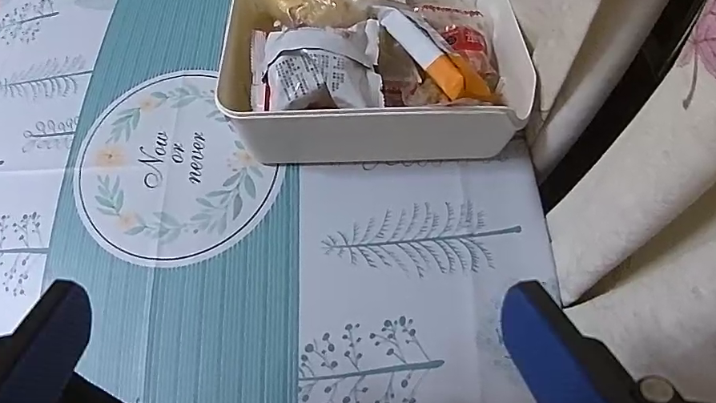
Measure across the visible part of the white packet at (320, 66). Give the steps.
Actual size ~ 8.8 cm
Edge pixels: (264, 70), (376, 63)
Apparent size = sqrt((376 - 264)**2 + (70 - 63)**2) = 112 px
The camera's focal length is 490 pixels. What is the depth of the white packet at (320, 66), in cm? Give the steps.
Distance from the camera = focal length * actual size / apparent size = 490 * 8.8 / 112 = 38.5 cm
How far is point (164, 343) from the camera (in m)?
0.359
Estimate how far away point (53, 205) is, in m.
0.435
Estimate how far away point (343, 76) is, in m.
0.362
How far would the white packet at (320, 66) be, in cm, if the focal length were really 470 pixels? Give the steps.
Distance from the camera = focal length * actual size / apparent size = 470 * 8.8 / 112 = 36.9 cm
